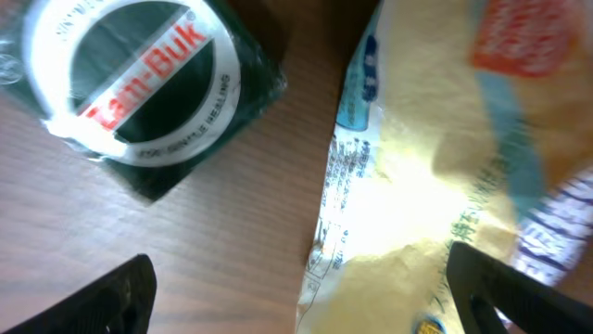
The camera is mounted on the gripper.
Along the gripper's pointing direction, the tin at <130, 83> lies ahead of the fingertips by 2.0 centimetres.
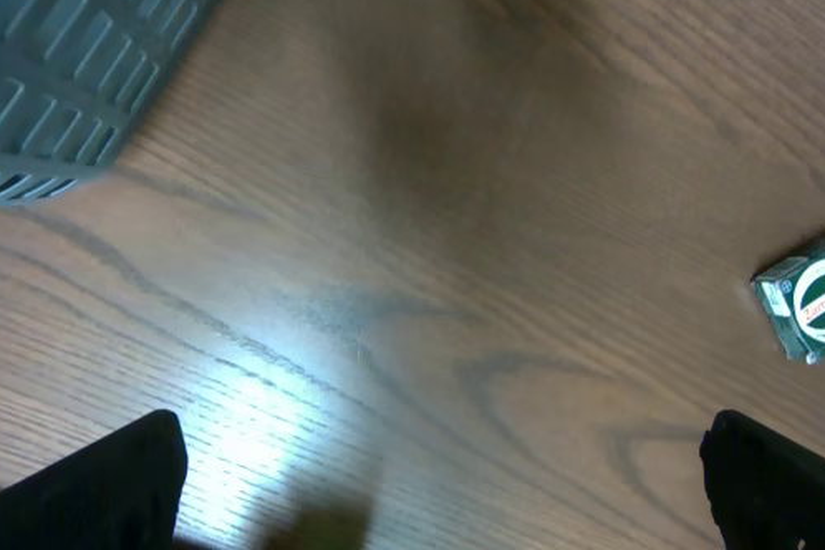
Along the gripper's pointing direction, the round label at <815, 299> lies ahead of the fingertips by 23.2 centimetres.
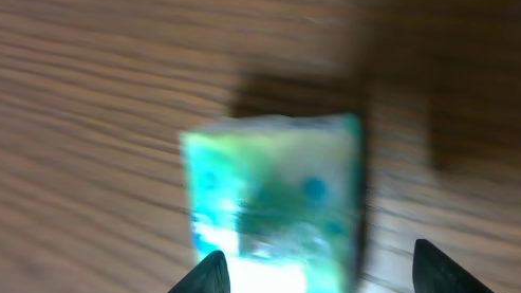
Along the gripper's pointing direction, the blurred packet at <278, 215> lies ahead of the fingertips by 1.2 centimetres.
